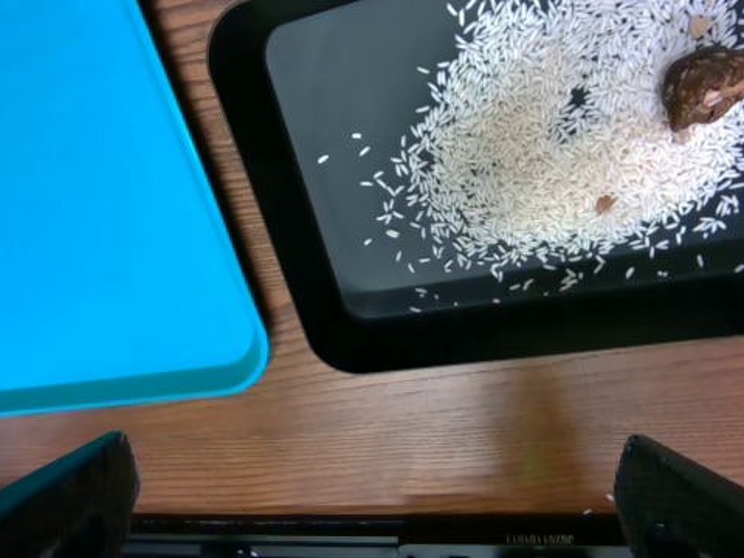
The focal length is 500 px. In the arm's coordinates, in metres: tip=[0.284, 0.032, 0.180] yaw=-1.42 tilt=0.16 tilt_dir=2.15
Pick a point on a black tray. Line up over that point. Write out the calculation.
Black tray: pixel (352, 289)
Where the gripper would land: (430, 174)
Error right in the picture: about -0.041 m
Error up in the picture: about -0.072 m
Picture right, in the arm's axes = (cos(yaw), sin(yaw)) = (cos(-1.42), sin(-1.42)) = (0.150, -0.989)
Picture up, in the arm's axes = (-sin(yaw), cos(yaw)) = (0.989, 0.150)
Move = error right * picture right + error up * picture up = -0.041 * (0.150, -0.989) + (-0.072) * (0.989, 0.150) = (-0.077, 0.030) m
Goal = tip + move = (0.284, 0.032) + (-0.077, 0.030) = (0.207, 0.062) m
Distance to move = sqrt((-0.077)^2 + 0.030^2) = 0.083 m
Lined up before the move (within 0.02 m)? 0.083 >= 0.02, so no
